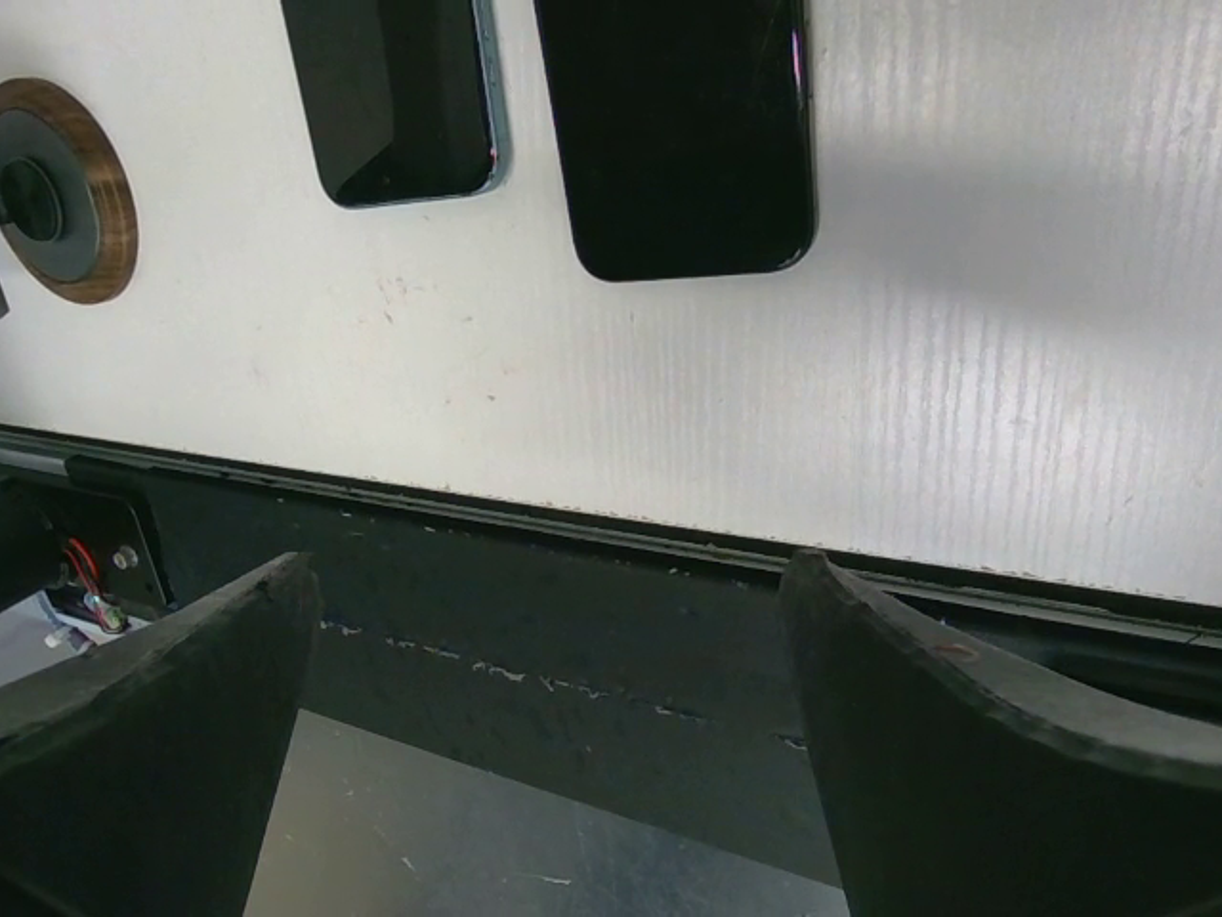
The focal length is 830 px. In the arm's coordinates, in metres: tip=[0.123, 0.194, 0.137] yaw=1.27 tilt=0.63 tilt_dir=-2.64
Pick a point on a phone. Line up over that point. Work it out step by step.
Phone: pixel (678, 90)
Where the gripper would land: (749, 364)
Gap right in the image ≈ -0.024 m
Gap up in the image ≈ 0.075 m
Image right, in the arm's axes = (cos(yaw), sin(yaw)) = (cos(1.27), sin(1.27)) = (0.296, 0.955)
Image up, in the arm's axes = (-sin(yaw), cos(yaw)) = (-0.955, 0.296)
Move = gap right × image right + gap up × image up = -0.024 × (0.296, 0.955) + 0.075 × (-0.955, 0.296) = (-0.079, -0.001) m
New position = tip + move = (0.123, 0.194) + (-0.079, -0.001) = (0.044, 0.193) m
Distance to move = √((-0.079)² + (-0.001)²) = 0.079 m
Lined up to begin with (within 0.02 m)? 0.079 ≥ 0.02, so no
